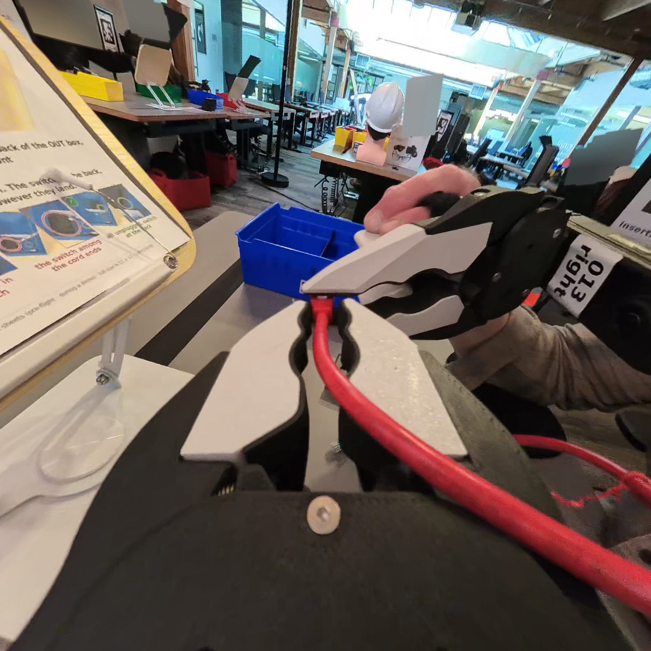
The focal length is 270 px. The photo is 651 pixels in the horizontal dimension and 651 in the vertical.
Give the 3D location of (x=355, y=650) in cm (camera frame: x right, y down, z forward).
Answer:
(0.4, 4.3, 3.6)

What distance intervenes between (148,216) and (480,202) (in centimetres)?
26.3

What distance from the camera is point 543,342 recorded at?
0.343m

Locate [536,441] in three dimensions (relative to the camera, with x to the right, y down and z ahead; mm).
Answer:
(141, 78, 183)

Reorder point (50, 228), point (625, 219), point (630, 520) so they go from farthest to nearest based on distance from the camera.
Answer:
point (625, 219)
point (630, 520)
point (50, 228)

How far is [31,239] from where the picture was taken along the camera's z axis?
0.172 meters

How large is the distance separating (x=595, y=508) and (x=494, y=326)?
25.5cm

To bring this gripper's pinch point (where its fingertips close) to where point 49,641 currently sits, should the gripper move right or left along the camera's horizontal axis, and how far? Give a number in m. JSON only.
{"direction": "left", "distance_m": 0.040}

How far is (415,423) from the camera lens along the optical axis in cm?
6.9

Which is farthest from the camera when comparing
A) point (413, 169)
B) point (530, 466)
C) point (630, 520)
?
point (413, 169)

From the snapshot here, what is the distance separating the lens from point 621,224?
1.826 feet

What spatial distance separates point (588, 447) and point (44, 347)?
1.938 meters

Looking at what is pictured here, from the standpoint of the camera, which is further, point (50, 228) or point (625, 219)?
point (625, 219)

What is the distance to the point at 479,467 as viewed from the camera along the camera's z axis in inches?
2.37

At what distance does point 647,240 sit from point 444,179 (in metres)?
0.671

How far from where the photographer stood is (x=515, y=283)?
0.568ft

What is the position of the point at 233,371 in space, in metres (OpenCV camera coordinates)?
(-0.029, 0.014, 0.085)

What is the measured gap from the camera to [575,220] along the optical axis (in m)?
0.171

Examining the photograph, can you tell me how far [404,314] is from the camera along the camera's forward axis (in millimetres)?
155

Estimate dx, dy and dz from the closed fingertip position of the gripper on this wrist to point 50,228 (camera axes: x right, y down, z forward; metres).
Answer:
(-0.183, -0.054, 0.039)

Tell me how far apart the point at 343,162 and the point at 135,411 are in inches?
66.67

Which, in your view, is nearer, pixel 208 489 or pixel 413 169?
pixel 208 489

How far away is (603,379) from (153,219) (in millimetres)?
517

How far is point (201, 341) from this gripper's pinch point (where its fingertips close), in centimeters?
31.9

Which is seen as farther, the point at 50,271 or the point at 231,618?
the point at 50,271

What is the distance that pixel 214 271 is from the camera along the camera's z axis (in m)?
0.546

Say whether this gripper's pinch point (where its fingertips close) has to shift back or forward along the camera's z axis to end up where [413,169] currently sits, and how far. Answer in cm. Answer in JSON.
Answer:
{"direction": "forward", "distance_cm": 167.4}
